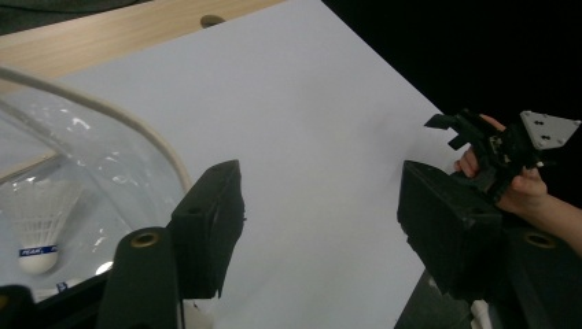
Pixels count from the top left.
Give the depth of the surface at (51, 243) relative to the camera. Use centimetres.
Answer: 26.2 centimetres or so.
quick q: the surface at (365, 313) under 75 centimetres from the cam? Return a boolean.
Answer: True
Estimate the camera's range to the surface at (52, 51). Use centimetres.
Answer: It's roughly 38.9 centimetres from the lens.
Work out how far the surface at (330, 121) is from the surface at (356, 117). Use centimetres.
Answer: Looks like 5.5 centimetres.
